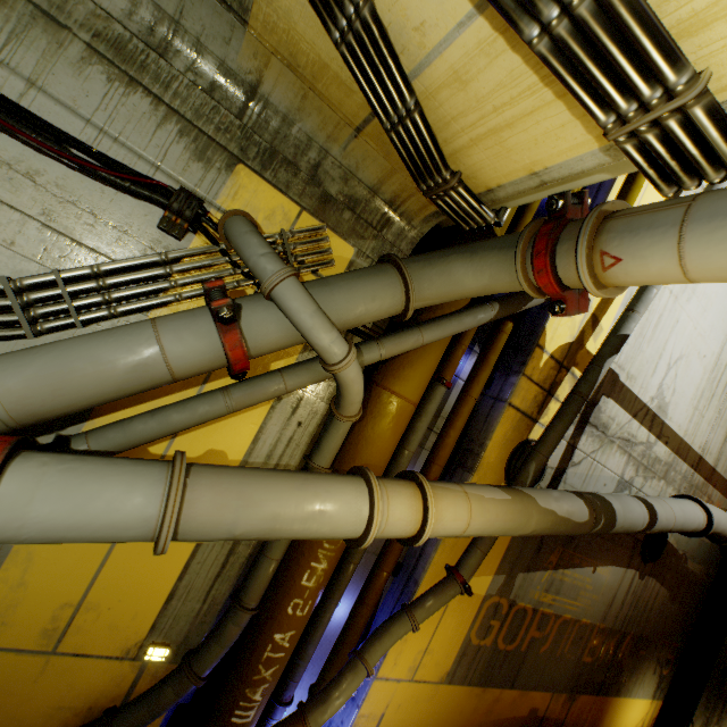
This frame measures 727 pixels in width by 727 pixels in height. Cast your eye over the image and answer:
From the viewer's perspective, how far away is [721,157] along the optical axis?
180 centimetres

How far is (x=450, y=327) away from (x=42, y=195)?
11.9 ft

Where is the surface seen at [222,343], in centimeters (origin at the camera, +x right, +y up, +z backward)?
(-102, 14, -262)

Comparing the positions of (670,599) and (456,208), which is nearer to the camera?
(456,208)

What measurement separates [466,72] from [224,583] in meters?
4.71

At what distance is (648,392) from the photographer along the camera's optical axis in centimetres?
661

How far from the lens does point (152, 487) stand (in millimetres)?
2201

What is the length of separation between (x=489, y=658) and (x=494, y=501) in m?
4.01

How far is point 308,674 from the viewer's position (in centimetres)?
483

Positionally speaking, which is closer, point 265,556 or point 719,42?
point 719,42

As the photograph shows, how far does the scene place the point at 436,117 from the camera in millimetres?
2613

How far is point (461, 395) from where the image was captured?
4871 millimetres

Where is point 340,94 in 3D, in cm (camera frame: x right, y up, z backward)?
(-18, 212, -287)

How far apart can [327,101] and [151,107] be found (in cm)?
139

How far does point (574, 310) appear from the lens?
2816mm

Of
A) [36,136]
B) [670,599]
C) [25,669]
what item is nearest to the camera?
[36,136]

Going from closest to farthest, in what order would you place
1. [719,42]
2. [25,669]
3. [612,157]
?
[719,42] < [612,157] < [25,669]

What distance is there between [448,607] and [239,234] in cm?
548

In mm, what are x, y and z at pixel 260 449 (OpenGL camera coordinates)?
(-1031, -860, -3645)

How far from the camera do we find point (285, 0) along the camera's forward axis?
7.66ft

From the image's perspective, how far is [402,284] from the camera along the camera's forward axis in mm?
3230

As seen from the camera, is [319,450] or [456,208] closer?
[456,208]

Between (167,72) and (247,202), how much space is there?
1.07 meters
